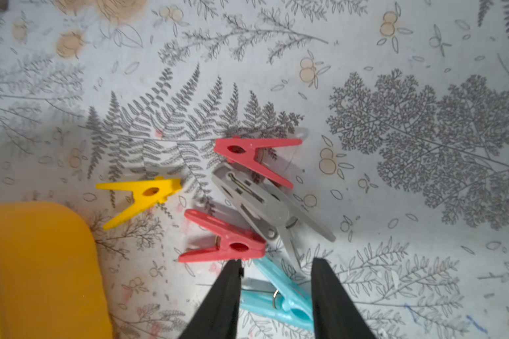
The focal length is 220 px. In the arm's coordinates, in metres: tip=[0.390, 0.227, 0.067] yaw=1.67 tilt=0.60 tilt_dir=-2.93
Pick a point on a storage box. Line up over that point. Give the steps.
Storage box: at (30, 255)
Going straight down, the gripper lands at: (282, 242)
Offset right in the image: about -0.125 m
Offset up in the image: about 0.000 m
Image right, in the arm's axes = (cos(yaw), sin(yaw)) = (cos(1.67), sin(1.67)) = (-0.099, 0.995)
Image up, in the arm's axes = (-sin(yaw), cos(yaw)) = (-0.995, -0.099)
Move = offset right * image right + offset up * image up = -0.125 * (-0.099, 0.995) + 0.000 * (-0.995, -0.099) = (0.012, -0.124) m
Target = tip + move = (0.390, 0.227) + (0.012, -0.124) = (0.402, 0.103) m
Distance to move = sqrt(0.012^2 + (-0.124)^2) = 0.125 m
Lined up before the move (within 0.02 m)? 0.125 >= 0.02, so no
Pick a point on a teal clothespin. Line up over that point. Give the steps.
Teal clothespin: at (284, 297)
Going straight down, the gripper lands at: (282, 242)
Offset right in the image: about 0.002 m
Offset up in the image: about -0.028 m
Image right, in the arm's axes = (cos(yaw), sin(yaw)) = (cos(1.67), sin(1.67)) = (-0.099, 0.995)
Image up, in the arm's axes = (-sin(yaw), cos(yaw)) = (-0.995, -0.099)
Move = offset right * image right + offset up * image up = 0.002 * (-0.099, 0.995) + (-0.028) * (-0.995, -0.099) = (0.028, 0.005) m
Target = tip + move = (0.390, 0.227) + (0.028, 0.005) = (0.418, 0.232) m
Distance to move = sqrt(0.028^2 + 0.005^2) = 0.028 m
Lined up before the move (within 0.02 m)? 0.028 >= 0.02, so no
